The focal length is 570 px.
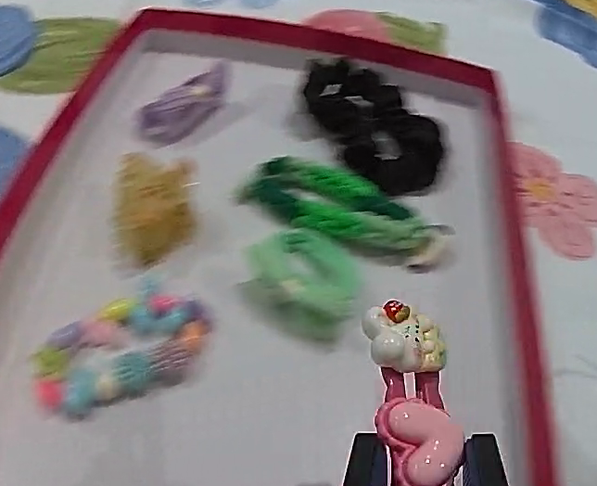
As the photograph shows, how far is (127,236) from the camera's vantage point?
0.714 feet

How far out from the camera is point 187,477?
0.17m

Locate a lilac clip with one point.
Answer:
[185, 106]

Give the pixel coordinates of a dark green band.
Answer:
(331, 198)

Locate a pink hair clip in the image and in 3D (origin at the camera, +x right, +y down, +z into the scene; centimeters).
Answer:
(414,440), at (2.3, 4.0, 11.0)

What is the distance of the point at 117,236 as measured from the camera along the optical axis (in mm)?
231

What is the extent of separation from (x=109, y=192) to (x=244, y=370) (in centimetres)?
10.3

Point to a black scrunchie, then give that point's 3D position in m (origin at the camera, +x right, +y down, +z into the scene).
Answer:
(377, 129), at (0.038, -0.056, 0.278)

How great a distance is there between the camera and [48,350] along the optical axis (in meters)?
0.19

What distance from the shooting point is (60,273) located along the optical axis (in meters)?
0.21

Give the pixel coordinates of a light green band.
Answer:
(301, 273)

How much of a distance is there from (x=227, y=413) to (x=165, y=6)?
0.26 meters

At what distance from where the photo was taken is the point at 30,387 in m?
0.18

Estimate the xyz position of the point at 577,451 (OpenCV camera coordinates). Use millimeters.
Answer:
(107, 81, 192)

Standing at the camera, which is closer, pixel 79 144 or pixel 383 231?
pixel 383 231

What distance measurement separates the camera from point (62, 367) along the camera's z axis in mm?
187

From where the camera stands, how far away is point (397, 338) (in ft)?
0.40

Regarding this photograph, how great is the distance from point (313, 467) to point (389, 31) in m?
0.26

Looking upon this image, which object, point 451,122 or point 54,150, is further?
point 451,122

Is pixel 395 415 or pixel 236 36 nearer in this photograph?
pixel 395 415

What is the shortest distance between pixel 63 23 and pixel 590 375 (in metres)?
0.33

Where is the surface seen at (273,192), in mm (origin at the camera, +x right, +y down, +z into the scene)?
(-11, -22, 247)

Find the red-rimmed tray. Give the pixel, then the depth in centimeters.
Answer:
(528,291), 20.6 centimeters
